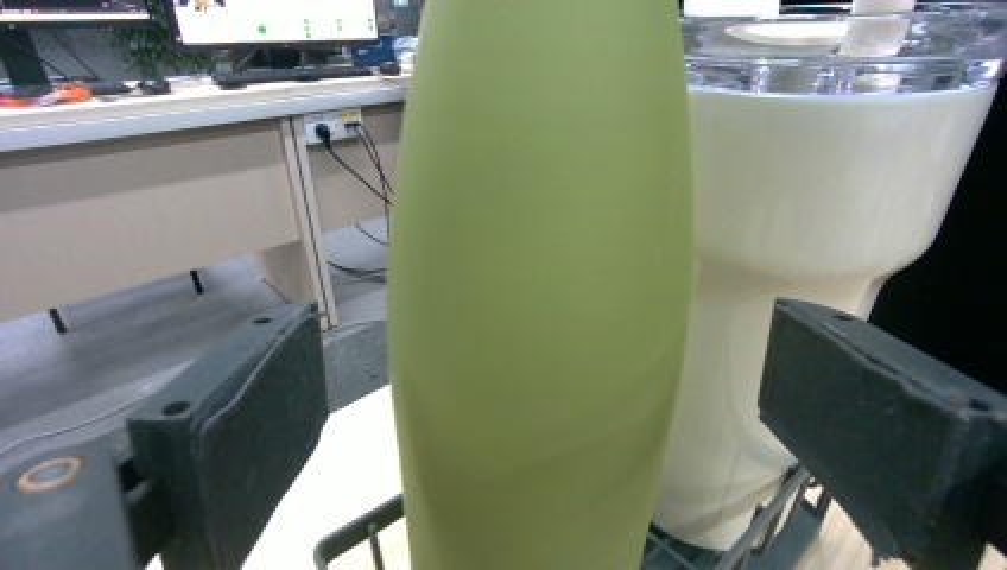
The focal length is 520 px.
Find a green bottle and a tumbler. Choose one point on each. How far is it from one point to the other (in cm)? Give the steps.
Green bottle: at (540, 286), depth ≈ 8.4 cm
Tumbler: at (808, 238), depth ≈ 14.1 cm
Gap in the image plane ≈ 7.9 cm
Depth gap = 14.1 − 8.4 = 5.7 cm
Total distance = √(gap in the image plane² + depth gap²) = √(7.9² + 5.7²) = 9.7 cm
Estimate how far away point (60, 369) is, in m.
1.514
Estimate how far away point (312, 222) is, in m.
1.504
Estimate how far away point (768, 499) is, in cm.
20.4
